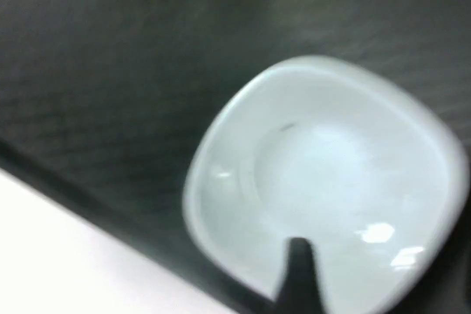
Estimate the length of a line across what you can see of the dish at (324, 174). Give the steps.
Real span ≈ 13.6 cm
Edges: (259, 292), (390, 83)
Span in pixels = √((390 - 259)² + (292 - 83)²) = 247 px
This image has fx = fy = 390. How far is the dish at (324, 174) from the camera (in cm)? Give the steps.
Distance from the camera = focal length × real span / span in pixels = 390 × 13.6 / 247 = 21.5 cm
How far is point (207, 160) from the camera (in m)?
0.199
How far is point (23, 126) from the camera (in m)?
0.218
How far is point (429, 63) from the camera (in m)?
0.215
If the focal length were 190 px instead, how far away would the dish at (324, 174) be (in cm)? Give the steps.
Distance from the camera = focal length × real span / span in pixels = 190 × 13.6 / 247 = 10.5 cm
